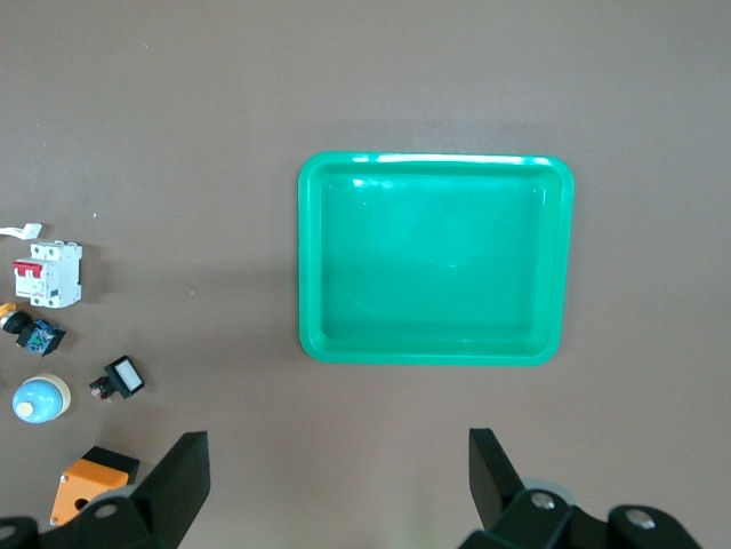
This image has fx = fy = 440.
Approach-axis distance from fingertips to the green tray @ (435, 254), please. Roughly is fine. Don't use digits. forty-two centimetres
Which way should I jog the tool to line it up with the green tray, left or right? right
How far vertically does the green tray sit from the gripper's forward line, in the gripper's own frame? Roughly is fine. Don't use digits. up: four centimetres
